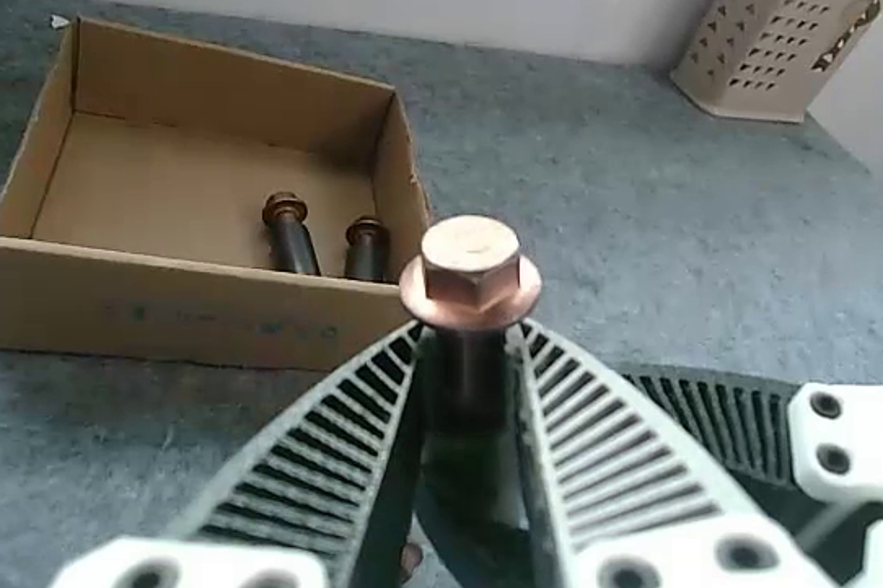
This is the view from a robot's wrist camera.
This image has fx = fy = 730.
vertically in the picture, does the copper bolt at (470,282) go down or up to reach the cardboard box at (155,121)?
up
If the copper bolt stays put, does the cardboard box at (155,121) need a nudge closer to the camera or farther from the camera to meet it?
closer
Horizontal direction for moving the cardboard box at (155,121) to the copper bolt? (left/right)
right
Does the copper bolt measure less than 4 cm in width?
yes
